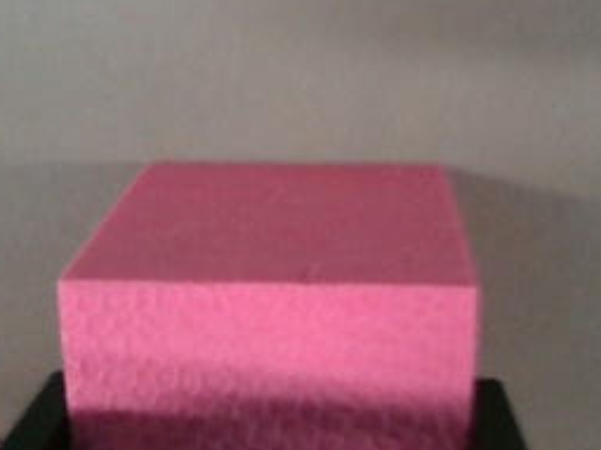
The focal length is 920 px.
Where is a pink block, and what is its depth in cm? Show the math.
Location: (269, 319)
Endpoints: (69, 402), (470, 402)
Size in the image = 470 − 69 = 401 px
Actual size ≈ 6.0 cm
Distance = focal length × actual size ÷ size in the image = 920 × 6.0 ÷ 401 = 13.8 cm
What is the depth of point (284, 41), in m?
0.183
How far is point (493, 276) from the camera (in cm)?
19.2
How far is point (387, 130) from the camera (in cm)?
18.6
